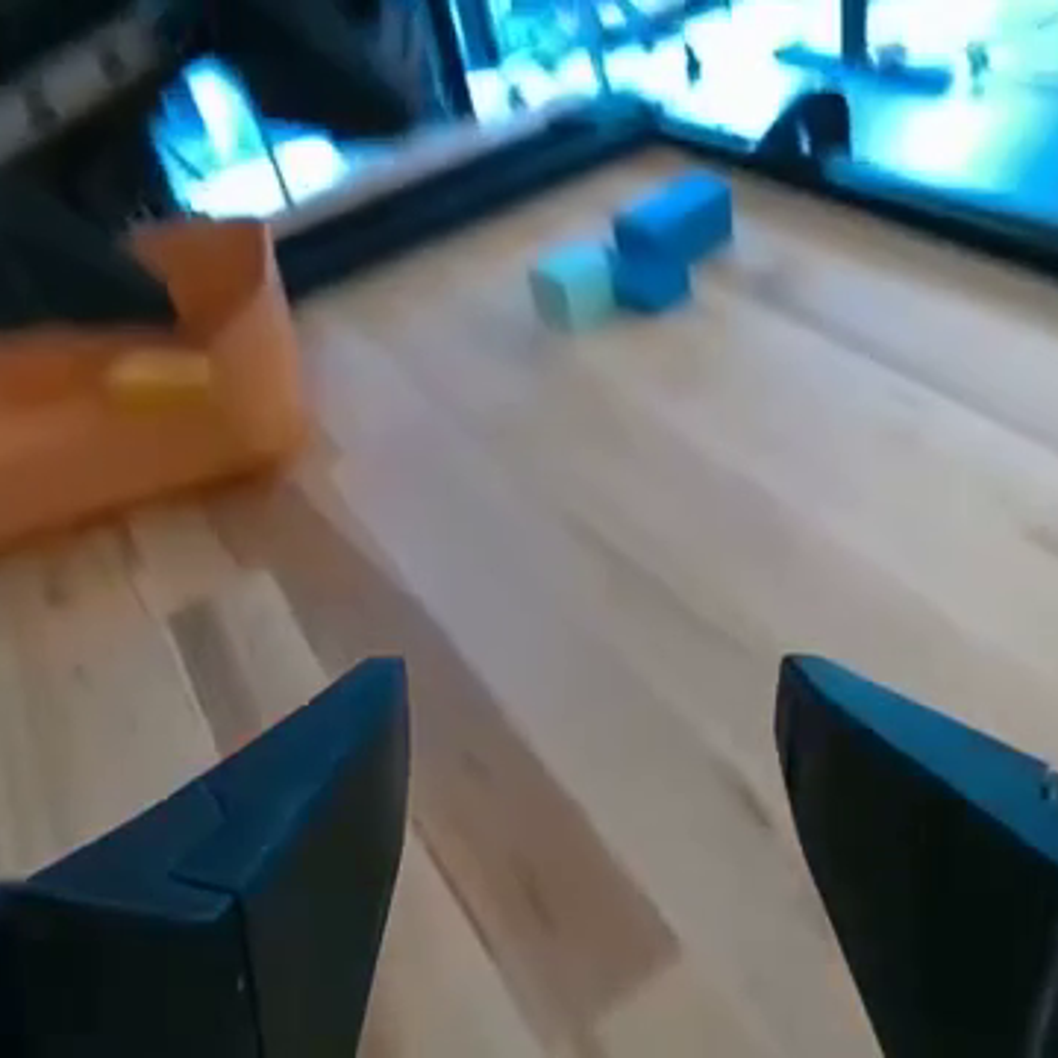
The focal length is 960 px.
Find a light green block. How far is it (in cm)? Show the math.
Location: (571, 283)
Edge pixels: (567, 248), (576, 330)
Apparent size = √((576 − 567)² + (330 − 248)²) = 82 px
Physical size ≈ 4.2 cm
Distance from the camera = focal length × physical size / apparent size = 960 × 4.2 / 82 = 49.2 cm
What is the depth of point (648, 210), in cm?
50.8
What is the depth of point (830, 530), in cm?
34.4
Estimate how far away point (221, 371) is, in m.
0.403
